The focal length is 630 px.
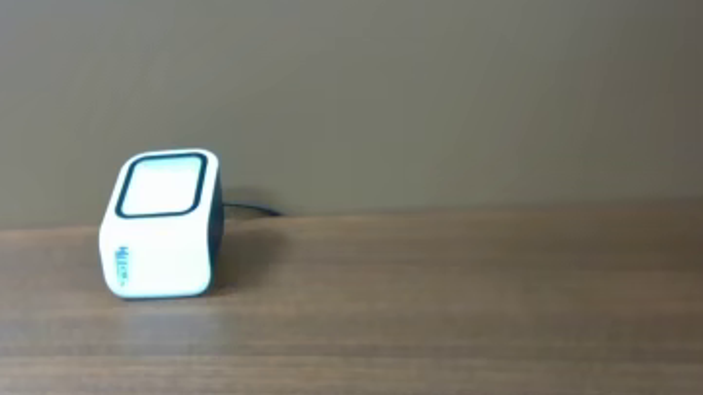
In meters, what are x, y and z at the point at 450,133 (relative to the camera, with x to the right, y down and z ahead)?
(0.091, -0.059, 0.606)

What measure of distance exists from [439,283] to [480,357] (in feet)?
0.32

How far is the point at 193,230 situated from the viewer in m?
0.49

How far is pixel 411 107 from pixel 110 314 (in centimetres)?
32.3

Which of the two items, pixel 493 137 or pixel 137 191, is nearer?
pixel 137 191

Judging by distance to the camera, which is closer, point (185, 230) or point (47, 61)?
point (185, 230)

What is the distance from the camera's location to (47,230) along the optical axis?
644mm

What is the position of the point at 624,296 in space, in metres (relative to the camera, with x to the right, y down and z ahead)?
(0.197, 0.073, 0.475)

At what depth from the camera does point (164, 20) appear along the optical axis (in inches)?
22.50

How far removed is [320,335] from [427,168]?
0.23 m

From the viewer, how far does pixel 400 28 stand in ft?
1.87

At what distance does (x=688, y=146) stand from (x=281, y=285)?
15.41 inches

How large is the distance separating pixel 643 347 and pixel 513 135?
0.25 metres

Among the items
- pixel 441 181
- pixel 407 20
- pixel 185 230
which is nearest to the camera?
pixel 185 230

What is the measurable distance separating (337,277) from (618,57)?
0.31 m

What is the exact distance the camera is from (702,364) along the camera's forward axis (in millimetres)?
398

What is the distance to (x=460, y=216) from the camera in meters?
0.62

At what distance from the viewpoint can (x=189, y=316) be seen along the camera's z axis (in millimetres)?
476

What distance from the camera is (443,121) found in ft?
1.98

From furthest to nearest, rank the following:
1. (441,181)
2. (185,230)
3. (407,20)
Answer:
(441,181) → (407,20) → (185,230)

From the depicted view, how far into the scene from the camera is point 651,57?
0.58 m

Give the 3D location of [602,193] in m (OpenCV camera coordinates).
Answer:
(0.237, -0.003, 0.625)
